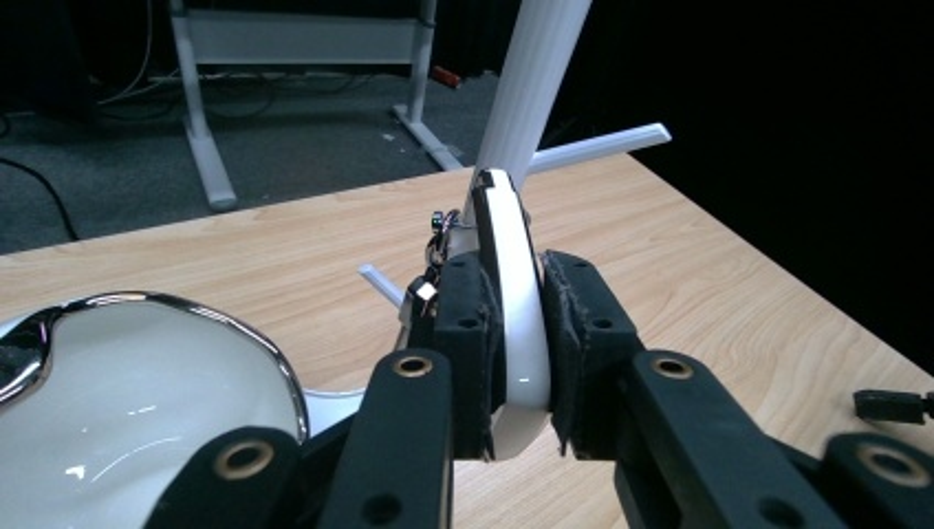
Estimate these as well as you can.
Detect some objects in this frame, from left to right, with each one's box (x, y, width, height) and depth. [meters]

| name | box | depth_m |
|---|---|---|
| black plastic part | [145, 428, 157, 101] | 0.068 |
| white metal stand | [170, 0, 293, 212] | 1.399 |
| black plastic part | [317, 348, 135, 181] | 0.066 |
| white metal stand | [474, 0, 196, 192] | 0.145 |
| black plastic part | [542, 251, 101, 210] | 0.093 |
| black plastic part | [617, 350, 227, 177] | 0.064 |
| black plastic part | [817, 434, 117, 95] | 0.066 |

